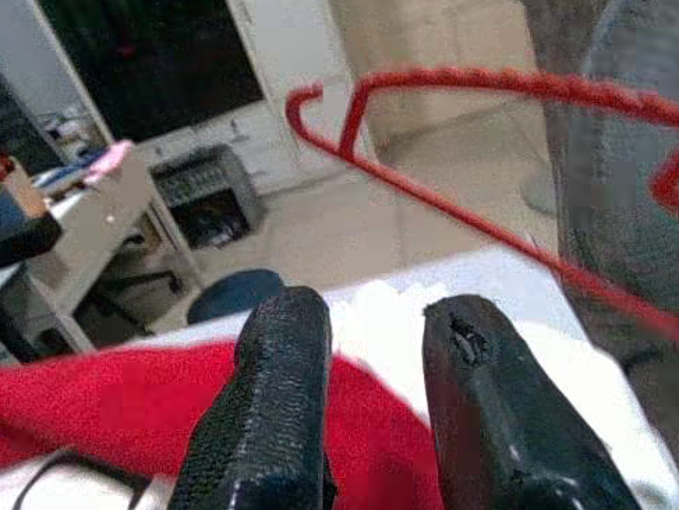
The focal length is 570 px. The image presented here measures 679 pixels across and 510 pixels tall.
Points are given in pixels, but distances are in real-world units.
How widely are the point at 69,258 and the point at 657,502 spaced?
0.954 meters

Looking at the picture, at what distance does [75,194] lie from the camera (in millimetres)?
1062

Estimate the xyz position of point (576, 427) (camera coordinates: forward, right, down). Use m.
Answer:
(0.064, 0.027, 0.020)

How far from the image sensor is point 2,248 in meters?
0.854

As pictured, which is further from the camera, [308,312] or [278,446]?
[308,312]

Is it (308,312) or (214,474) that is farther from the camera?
(308,312)

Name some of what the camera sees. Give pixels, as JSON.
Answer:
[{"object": "hanger", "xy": [505, 85]}]

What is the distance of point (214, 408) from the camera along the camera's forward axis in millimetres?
66

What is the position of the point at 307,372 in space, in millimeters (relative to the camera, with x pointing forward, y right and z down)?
(71, -4, 15)

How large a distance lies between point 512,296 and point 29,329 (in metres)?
0.824

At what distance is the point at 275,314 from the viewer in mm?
82

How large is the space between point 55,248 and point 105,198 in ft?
0.655

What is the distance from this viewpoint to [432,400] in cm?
9.1

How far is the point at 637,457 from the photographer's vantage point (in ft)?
0.903

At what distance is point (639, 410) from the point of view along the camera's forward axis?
30.7 cm

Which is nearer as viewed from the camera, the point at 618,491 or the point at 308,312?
the point at 618,491

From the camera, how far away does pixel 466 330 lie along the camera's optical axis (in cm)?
8.1
